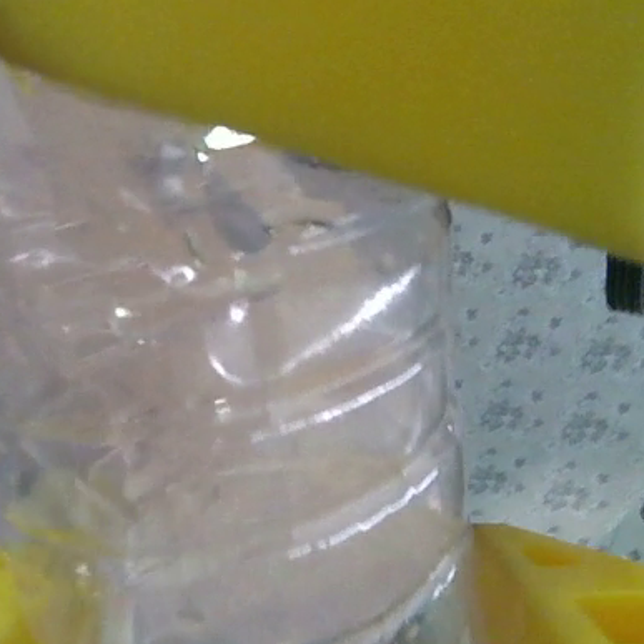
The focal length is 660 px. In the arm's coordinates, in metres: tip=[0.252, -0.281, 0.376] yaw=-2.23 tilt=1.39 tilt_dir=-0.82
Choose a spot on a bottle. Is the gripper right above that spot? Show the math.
Bottle: pixel (192, 317)
Where the gripper would land: (278, 562)
Error right in the image ≈ -0.033 m
Error up in the image ≈ 0.006 m
Image right, in the arm's axes = (cos(yaw), sin(yaw)) = (cos(-2.23), sin(-2.23)) = (-0.612, -0.790)
Image up, in the arm's axes = (-sin(yaw), cos(yaw)) = (0.790, -0.612)
Move = error right · image right + error up · image up = -0.033 · (-0.612, -0.790) + 0.006 · (0.790, -0.612) = (0.025, 0.022) m
New position = tip + move = (0.252, -0.281) + (0.025, 0.022) = (0.277, -0.259) m
Distance to move = √(0.025² + 0.022²) = 0.033 m
Lined up (within 0.02 m)? 0.033 ≥ 0.02, so no
